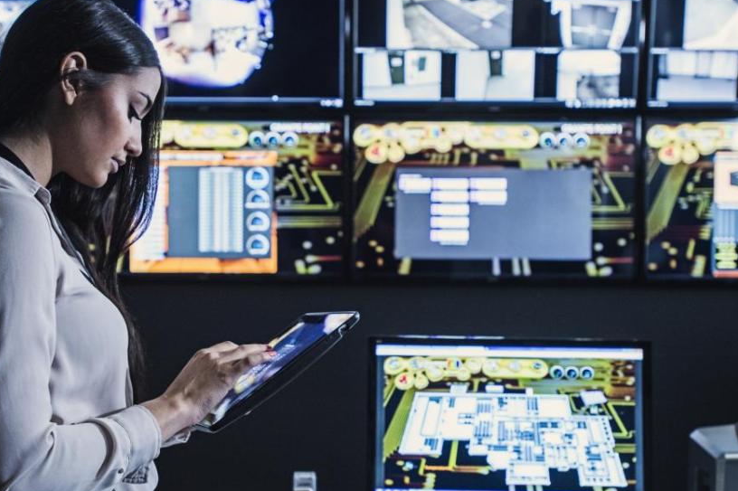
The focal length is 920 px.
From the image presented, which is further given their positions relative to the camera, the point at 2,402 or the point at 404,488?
the point at 404,488

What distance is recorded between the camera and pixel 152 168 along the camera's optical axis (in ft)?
5.09

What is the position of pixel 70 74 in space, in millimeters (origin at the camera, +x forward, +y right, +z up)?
(1159, -382, 219)

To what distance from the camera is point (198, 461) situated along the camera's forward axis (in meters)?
2.63

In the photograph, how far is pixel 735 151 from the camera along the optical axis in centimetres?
253

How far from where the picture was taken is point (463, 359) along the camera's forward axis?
2079 millimetres

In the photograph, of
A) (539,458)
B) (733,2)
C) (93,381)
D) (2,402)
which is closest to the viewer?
(2,402)

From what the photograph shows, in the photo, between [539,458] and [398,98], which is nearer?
[539,458]

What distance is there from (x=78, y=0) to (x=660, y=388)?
2016 mm

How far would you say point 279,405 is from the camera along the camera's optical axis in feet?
8.65

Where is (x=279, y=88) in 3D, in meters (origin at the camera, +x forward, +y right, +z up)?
(2.53, -0.25, 0.44)

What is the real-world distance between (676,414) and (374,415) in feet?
3.36

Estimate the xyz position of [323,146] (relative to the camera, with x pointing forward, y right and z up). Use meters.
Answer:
(2.55, -0.13, 0.27)

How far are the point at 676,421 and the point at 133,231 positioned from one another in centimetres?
175

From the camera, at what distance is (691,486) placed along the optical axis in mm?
2224

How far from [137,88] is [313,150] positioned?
52.3 inches

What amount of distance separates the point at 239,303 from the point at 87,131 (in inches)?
57.0

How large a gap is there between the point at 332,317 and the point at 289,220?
972 millimetres

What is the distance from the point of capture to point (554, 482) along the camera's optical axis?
2.04 metres

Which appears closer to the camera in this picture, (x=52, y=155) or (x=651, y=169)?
(x=52, y=155)

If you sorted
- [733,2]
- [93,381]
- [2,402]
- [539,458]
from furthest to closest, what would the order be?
1. [733,2]
2. [539,458]
3. [93,381]
4. [2,402]

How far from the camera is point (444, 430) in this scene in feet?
6.76

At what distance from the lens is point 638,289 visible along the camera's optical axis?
2.60 meters
